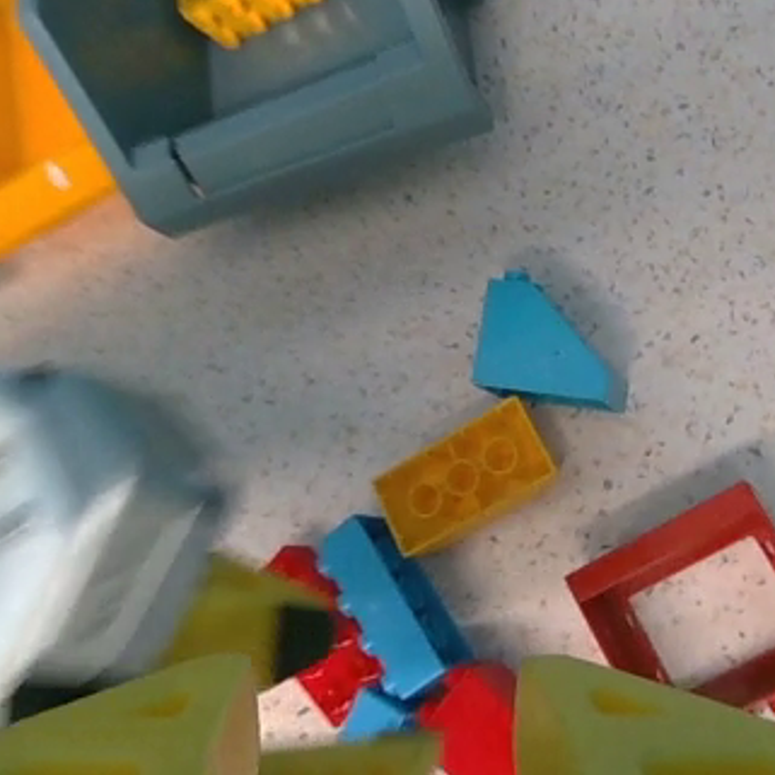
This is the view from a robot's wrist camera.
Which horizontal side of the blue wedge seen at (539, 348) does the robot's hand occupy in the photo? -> left
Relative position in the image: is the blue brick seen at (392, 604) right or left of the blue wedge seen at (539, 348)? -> left
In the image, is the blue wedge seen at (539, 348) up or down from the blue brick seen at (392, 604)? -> up
